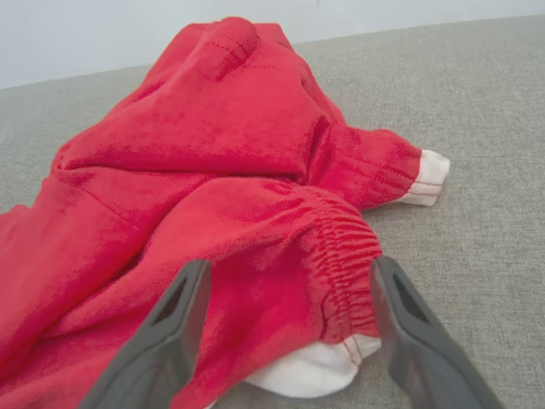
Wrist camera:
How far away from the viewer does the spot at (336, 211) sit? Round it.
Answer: 12 centimeters
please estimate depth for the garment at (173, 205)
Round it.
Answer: 16 centimeters
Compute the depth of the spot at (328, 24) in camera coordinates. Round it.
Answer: 57 centimeters
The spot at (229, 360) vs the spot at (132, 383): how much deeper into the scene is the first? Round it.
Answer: 6 centimeters
